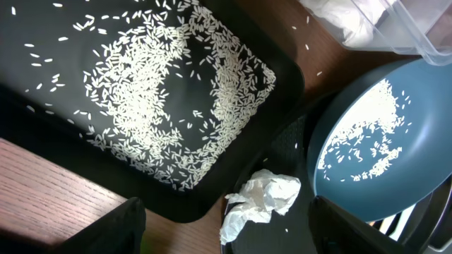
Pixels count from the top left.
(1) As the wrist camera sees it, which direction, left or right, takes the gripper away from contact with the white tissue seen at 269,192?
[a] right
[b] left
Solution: b
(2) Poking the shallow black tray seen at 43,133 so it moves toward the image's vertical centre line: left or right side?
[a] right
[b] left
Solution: b
